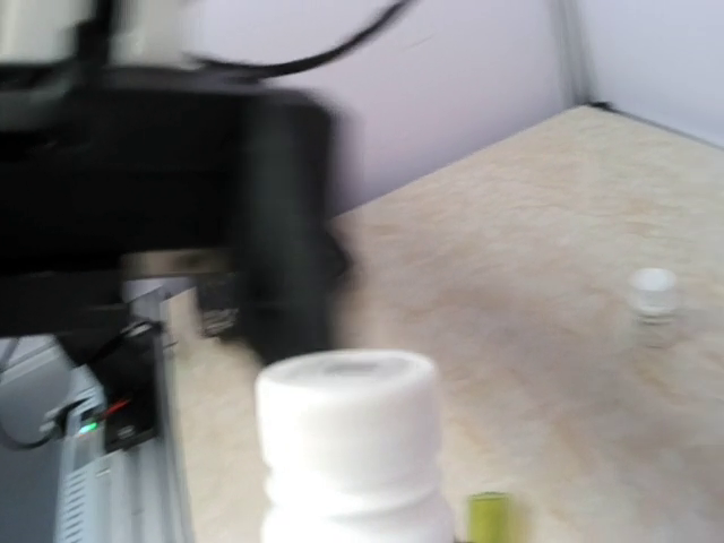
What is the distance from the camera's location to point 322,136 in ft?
0.426

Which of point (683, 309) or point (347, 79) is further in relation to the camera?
point (347, 79)

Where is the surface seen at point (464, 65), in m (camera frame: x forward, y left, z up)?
(0.838, -0.163, 0.313)

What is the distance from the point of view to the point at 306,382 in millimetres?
74

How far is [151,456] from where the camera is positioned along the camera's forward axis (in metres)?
0.527

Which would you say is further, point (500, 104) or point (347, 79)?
point (500, 104)

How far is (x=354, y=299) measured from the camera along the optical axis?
0.637 metres

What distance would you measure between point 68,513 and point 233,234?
48.0 centimetres

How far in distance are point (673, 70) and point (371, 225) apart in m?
0.468

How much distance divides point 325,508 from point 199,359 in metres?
0.602

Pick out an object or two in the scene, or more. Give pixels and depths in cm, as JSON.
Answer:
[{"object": "capped bottle", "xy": [348, 441], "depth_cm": 6.8}]

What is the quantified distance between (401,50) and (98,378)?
58.9cm

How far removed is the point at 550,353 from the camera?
0.473 m

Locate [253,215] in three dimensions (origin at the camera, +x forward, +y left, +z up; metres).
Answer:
(0.141, 0.025, 0.014)

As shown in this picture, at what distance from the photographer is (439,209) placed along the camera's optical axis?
0.739 m

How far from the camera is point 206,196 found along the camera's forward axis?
0.472 ft

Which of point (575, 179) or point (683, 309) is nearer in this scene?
point (683, 309)

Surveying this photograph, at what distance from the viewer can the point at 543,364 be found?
46.6 centimetres
